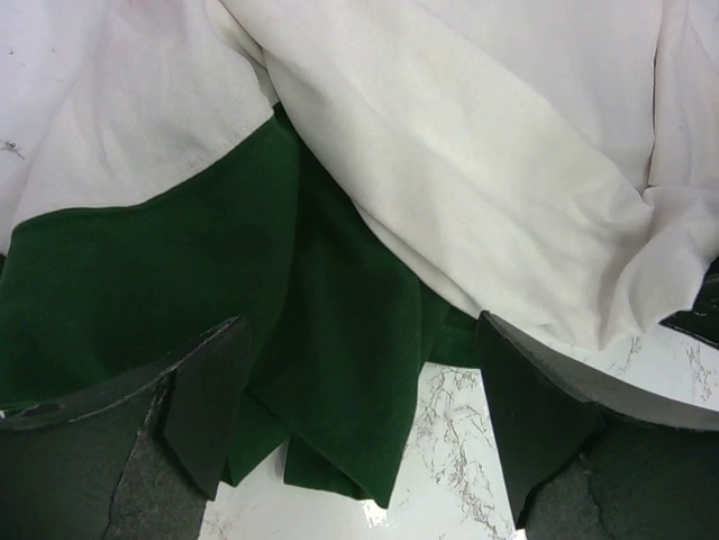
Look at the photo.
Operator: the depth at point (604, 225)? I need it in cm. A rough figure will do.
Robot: 29 cm
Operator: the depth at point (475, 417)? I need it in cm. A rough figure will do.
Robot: 26 cm
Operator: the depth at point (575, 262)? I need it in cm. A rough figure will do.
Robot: 28 cm
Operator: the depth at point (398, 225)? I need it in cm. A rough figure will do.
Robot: 21 cm
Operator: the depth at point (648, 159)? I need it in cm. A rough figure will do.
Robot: 33 cm
